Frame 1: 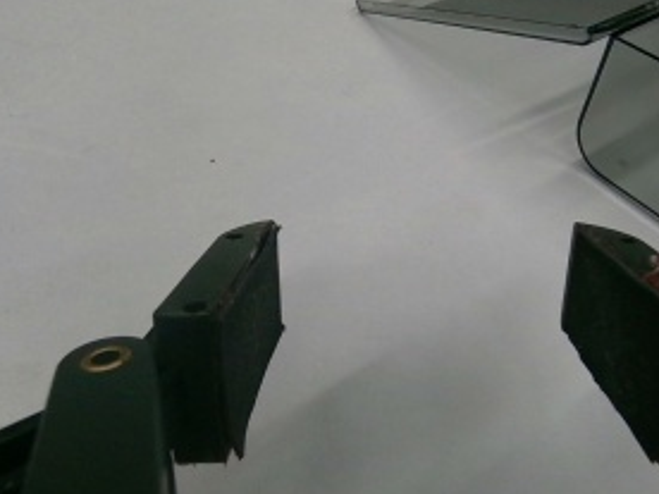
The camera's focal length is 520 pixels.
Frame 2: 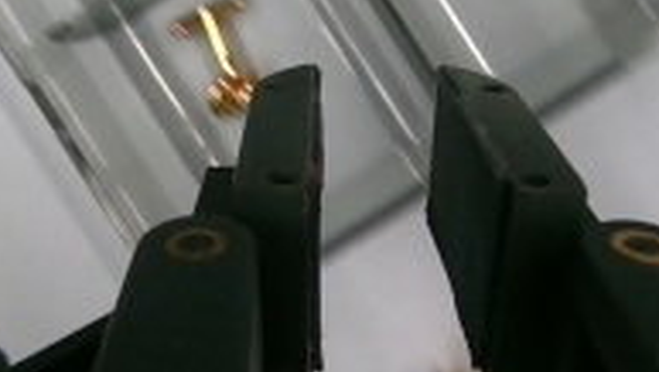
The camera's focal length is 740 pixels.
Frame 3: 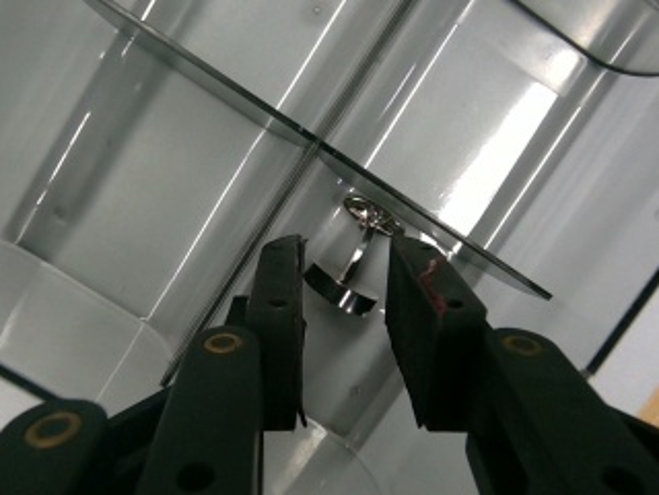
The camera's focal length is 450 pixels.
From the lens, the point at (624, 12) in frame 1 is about 0.146m away.
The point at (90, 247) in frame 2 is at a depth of 0.174m.
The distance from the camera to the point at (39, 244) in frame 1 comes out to 0.150m.
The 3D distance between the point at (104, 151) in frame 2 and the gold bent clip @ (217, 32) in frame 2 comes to 0.038m.
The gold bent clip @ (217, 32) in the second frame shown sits 0.162m from the camera.
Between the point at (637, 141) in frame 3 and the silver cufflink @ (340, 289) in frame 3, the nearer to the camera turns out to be the silver cufflink @ (340, 289) in frame 3.
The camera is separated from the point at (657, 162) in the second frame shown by 0.171m.
